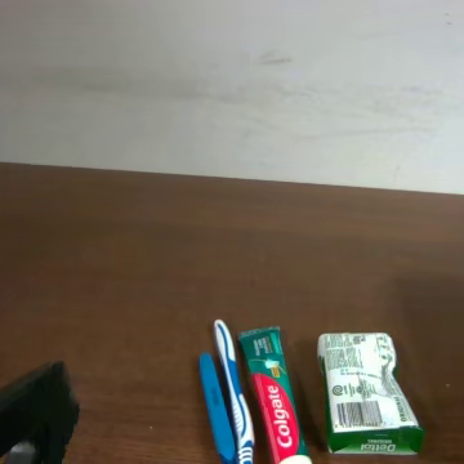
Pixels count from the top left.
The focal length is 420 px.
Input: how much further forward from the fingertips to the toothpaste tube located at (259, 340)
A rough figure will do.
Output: Close to 186 millimetres.
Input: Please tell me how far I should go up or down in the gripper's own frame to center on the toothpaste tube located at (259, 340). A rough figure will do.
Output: The up/down move of the end effector in its own frame that lines it up with the toothpaste tube located at (259, 340) is 147 millimetres down.
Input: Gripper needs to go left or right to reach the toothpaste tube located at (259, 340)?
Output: Going by the photo, left.
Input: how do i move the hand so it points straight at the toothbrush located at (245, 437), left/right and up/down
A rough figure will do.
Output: Adjust 20 millimetres to the left and 149 millimetres down.
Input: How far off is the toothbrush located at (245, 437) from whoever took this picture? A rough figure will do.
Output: Close to 252 millimetres.
